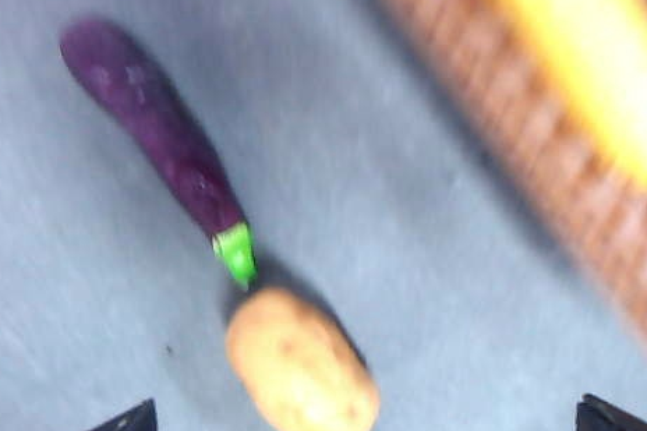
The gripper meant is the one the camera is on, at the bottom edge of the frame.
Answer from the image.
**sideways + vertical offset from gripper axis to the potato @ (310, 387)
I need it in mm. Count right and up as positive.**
-29, -83

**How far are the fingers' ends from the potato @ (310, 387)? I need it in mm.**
185

